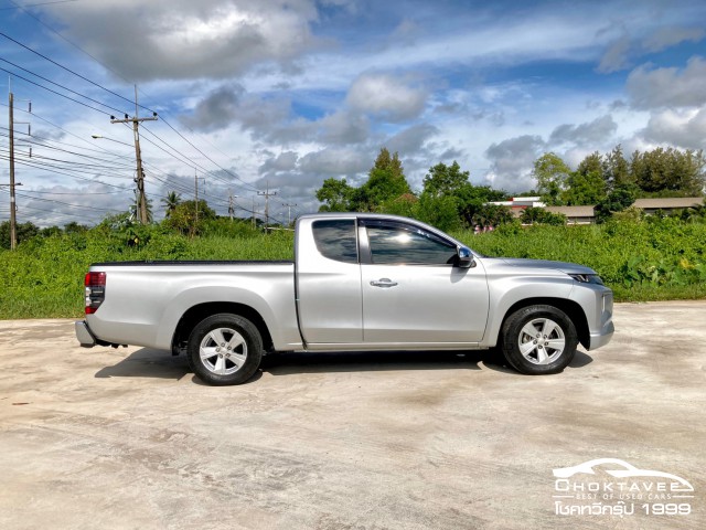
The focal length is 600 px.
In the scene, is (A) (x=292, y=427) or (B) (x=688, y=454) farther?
(A) (x=292, y=427)

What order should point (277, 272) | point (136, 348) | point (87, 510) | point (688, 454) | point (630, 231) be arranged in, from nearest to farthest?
point (87, 510) → point (688, 454) → point (277, 272) → point (136, 348) → point (630, 231)

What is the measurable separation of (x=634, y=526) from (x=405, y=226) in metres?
3.86

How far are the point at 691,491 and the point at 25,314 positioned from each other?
41.2 ft

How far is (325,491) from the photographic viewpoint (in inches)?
144

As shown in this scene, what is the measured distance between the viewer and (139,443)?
4.56m

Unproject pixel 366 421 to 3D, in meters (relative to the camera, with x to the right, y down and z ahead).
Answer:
(0.12, 1.30, 4.98)

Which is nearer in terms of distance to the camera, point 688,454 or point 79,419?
point 688,454

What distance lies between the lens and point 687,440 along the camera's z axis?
4.38 m

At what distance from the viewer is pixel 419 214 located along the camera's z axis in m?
52.8

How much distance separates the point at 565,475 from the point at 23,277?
684 inches

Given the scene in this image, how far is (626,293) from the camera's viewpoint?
12.5 m

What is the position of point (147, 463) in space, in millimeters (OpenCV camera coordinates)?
(-1430, 1376, 4148)

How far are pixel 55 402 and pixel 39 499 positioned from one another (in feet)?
7.90

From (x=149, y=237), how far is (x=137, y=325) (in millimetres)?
13095

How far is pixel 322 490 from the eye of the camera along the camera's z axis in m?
3.67

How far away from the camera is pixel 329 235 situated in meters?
6.41

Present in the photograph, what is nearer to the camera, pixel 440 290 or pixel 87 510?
pixel 87 510

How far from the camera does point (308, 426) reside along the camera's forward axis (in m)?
4.88

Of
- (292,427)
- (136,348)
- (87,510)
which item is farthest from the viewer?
(136,348)

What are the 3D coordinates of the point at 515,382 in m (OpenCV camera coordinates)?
(1.67, 1.21, 6.14)

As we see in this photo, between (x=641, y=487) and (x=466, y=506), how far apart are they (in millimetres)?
1112

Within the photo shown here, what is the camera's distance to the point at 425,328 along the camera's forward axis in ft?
20.5
